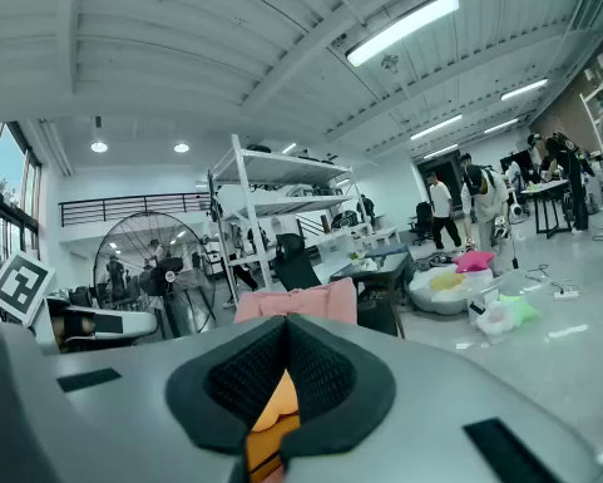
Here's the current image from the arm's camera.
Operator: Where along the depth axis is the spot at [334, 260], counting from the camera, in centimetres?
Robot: 264.6 centimetres
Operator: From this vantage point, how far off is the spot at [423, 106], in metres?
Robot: 2.947 metres
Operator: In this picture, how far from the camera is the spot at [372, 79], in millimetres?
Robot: 2080 millimetres
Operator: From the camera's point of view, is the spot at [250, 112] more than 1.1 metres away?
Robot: yes
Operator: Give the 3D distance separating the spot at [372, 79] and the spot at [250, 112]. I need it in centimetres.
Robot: 184.0 centimetres
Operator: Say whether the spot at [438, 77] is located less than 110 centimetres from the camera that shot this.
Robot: no
